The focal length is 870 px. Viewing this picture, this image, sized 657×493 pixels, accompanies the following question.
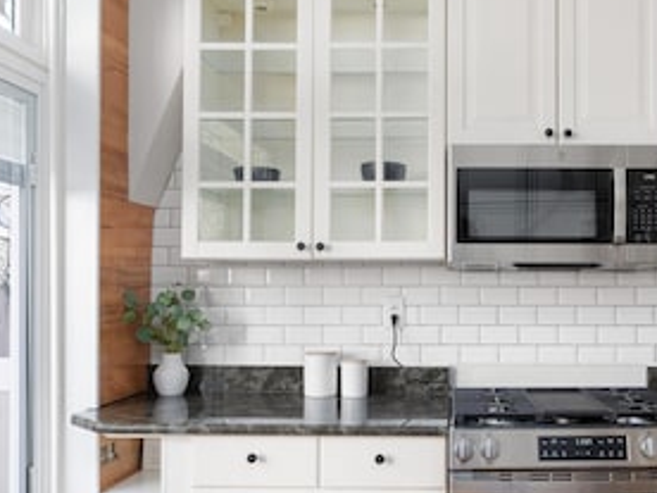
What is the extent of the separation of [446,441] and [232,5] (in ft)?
5.52

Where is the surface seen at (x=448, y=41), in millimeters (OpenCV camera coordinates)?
(417, -700, 2992)

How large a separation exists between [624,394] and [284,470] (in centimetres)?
126

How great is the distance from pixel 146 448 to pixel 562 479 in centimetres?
160

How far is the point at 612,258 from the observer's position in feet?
9.40

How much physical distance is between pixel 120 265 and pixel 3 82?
752 millimetres

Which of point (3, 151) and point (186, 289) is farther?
point (186, 289)

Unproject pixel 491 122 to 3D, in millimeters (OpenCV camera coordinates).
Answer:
(561, -424, 2960)

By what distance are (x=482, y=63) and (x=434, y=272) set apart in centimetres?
82

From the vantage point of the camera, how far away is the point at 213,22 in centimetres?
318

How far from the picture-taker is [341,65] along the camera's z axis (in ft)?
10.1

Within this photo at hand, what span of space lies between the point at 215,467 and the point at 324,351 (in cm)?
77

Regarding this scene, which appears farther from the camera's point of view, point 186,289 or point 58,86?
point 186,289

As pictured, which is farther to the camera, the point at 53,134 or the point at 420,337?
the point at 420,337

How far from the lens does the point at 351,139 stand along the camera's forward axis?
3.08 meters

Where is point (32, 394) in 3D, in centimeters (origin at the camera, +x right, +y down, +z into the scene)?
(-92, 47, 290)

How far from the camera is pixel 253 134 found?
3.12 m

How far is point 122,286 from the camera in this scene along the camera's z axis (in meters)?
3.24

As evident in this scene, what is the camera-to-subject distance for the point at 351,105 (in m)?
3.08

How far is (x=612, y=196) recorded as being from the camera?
9.40 ft

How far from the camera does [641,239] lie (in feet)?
9.33
